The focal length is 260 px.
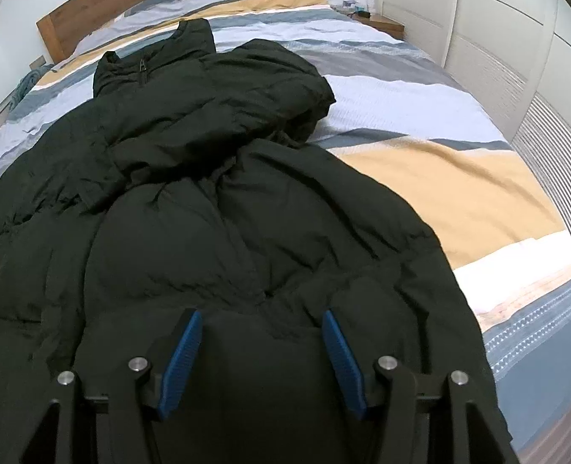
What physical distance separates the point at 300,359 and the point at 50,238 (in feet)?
0.762

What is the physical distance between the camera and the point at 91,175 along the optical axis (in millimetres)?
209

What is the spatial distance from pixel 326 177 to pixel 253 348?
126 mm

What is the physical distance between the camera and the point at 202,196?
0.182 m

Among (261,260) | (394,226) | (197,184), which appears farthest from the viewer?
(197,184)

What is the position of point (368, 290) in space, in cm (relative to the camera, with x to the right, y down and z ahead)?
(5.0, 3.4, 14.7)

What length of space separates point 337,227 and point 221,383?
0.399ft

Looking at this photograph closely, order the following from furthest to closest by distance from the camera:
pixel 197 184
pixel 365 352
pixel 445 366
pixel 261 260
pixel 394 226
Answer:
pixel 197 184 → pixel 394 226 → pixel 261 260 → pixel 445 366 → pixel 365 352

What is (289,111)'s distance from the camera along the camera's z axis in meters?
0.229

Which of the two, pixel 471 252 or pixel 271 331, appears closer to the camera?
pixel 271 331

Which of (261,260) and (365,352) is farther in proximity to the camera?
(261,260)

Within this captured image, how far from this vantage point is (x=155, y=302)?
132 mm

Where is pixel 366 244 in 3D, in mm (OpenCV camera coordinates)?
(57, 8, 175)

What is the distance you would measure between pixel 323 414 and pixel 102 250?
174mm

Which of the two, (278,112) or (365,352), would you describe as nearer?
(365,352)

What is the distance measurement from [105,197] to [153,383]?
196 millimetres

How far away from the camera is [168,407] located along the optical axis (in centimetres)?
5.9

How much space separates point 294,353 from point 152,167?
0.574 ft

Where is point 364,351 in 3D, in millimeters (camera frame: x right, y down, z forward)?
(29, 42, 83)

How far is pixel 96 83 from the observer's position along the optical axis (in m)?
0.395

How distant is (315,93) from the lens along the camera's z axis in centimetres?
23.8

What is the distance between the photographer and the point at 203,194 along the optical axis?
0.613ft

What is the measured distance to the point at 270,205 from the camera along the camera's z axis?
0.176m
